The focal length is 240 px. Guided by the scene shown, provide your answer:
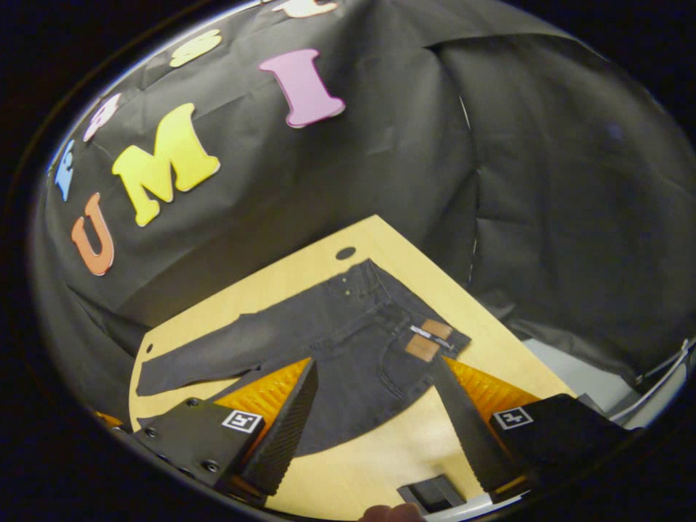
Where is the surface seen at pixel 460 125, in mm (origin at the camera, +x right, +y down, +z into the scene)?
(349, -509, 574)

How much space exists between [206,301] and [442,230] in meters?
0.881

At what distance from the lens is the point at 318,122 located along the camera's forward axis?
1.727ft

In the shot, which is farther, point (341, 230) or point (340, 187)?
point (341, 230)

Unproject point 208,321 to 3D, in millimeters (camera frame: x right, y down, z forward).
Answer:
(-414, 193, 573)

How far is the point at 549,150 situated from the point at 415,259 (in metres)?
0.558

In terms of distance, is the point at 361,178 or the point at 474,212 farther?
the point at 474,212

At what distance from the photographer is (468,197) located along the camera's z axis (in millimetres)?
721

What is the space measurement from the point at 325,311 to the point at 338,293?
0.048 m

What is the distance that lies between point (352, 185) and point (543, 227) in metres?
0.650

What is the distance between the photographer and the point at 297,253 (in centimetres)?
70.3

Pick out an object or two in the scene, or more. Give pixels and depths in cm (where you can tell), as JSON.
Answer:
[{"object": "jeans", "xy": [314, 341], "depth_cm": 33.6}, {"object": "table", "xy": [373, 449]}]

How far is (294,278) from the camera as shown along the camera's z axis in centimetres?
57.4

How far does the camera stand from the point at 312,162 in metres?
0.589

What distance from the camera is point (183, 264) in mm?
620

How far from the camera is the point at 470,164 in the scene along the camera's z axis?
25.32 inches

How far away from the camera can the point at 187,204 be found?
0.536 metres

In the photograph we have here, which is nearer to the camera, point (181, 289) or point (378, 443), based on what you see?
point (378, 443)
